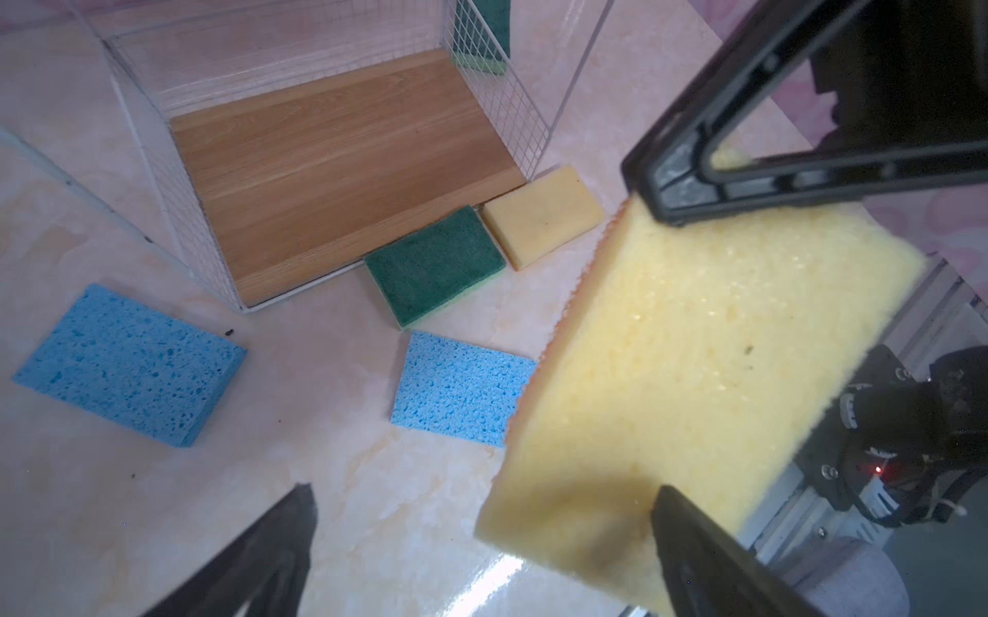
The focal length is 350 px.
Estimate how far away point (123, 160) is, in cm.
30.7
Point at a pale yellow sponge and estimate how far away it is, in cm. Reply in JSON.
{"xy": [725, 320], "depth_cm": 9.0}
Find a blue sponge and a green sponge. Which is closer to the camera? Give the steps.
Blue sponge: at (121, 361), depth ≈ 25.0 cm
Green sponge: at (430, 266), depth ≈ 31.4 cm
Compare the depths: 25.0 < 31.4
Answer: blue sponge
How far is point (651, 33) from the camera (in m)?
0.51
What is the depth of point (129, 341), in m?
0.26
